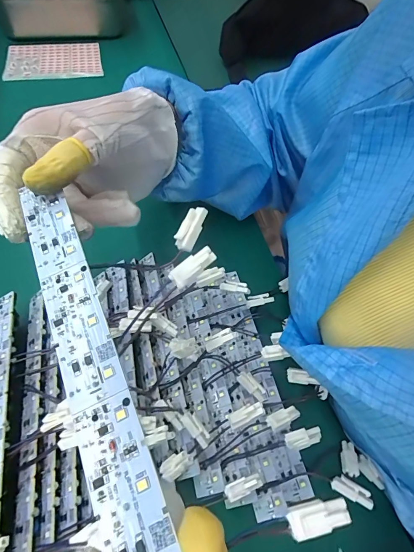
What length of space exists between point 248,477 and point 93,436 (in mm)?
163

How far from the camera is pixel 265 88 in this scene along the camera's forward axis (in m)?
0.358

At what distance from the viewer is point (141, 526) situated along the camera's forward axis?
112 mm

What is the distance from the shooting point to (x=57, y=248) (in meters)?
0.163

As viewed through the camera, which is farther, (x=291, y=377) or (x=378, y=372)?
(x=291, y=377)

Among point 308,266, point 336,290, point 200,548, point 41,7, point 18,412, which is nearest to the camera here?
point 200,548

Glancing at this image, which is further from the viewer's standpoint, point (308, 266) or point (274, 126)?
point (274, 126)

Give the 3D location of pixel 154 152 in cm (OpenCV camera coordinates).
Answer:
(-3.7, -8.6, 22.8)

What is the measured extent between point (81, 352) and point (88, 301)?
0.022 m

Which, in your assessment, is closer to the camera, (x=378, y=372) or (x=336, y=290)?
(x=378, y=372)

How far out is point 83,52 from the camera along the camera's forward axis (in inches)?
21.86

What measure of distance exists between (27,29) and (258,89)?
1.665 feet

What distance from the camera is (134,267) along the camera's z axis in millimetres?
326

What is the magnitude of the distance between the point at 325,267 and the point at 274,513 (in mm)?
174

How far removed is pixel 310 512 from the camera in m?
0.146

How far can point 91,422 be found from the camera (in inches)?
4.99

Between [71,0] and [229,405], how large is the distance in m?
0.666

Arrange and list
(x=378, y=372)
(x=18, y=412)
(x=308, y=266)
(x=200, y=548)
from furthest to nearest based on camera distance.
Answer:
(x=18, y=412)
(x=308, y=266)
(x=378, y=372)
(x=200, y=548)

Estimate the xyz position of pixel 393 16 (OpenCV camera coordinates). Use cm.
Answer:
(12.3, -17.3, 21.9)

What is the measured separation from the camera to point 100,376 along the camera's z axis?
13.4 cm

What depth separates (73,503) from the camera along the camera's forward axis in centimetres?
23.0

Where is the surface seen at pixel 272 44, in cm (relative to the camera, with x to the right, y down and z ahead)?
(10.4, -37.4, 52.8)

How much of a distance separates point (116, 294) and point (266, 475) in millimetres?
191
